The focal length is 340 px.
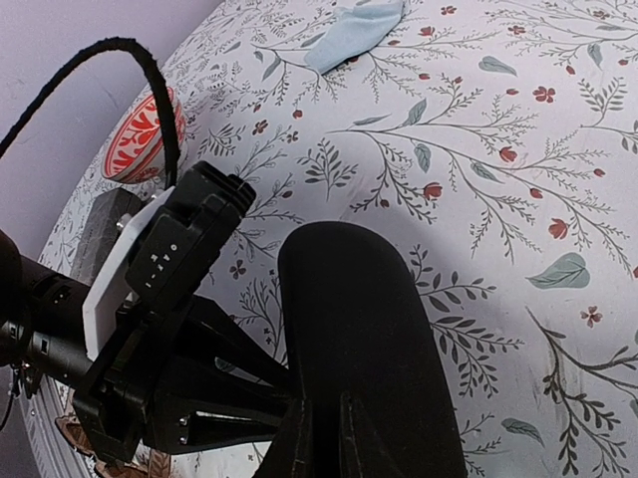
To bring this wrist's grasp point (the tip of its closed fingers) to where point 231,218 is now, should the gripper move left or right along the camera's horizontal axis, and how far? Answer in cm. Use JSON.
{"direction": "left", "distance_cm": 2.8}

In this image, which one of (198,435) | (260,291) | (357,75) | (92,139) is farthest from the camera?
(92,139)

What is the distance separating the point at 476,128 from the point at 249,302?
188mm

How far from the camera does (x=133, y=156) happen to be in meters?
0.341

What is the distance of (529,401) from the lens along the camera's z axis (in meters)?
0.126

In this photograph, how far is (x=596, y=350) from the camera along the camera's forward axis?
0.389 ft

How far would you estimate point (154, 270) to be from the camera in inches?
4.02

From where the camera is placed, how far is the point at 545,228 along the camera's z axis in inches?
6.06

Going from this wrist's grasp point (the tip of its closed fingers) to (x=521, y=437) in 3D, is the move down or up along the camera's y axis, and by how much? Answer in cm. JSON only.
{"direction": "down", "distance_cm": 4.1}

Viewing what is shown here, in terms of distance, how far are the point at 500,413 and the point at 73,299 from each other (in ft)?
0.707

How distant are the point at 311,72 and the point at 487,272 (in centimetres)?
24.2

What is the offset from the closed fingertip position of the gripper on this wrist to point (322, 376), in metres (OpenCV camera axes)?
(-0.001, -0.007, 0.012)

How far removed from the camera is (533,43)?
200 millimetres

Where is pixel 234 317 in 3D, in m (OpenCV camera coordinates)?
(-0.058, 0.054, 0.222)

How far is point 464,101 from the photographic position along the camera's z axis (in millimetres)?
209

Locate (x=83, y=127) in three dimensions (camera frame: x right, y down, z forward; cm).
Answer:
(-46.0, -21.2, 52.5)

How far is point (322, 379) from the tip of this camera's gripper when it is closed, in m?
0.012

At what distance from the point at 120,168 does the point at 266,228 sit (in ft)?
0.680

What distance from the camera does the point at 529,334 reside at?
139mm

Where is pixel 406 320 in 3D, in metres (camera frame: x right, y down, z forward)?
(0.035, 0.033, 0.132)

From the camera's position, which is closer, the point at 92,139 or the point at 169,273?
the point at 169,273

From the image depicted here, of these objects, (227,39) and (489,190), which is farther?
(227,39)

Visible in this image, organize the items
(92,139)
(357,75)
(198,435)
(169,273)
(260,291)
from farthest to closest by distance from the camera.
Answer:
(92,139) > (357,75) > (260,291) > (198,435) > (169,273)

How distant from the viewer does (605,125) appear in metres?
0.153

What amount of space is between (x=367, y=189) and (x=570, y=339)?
0.149 m

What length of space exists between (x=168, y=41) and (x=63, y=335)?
2.215 feet

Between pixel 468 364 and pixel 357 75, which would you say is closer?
pixel 468 364
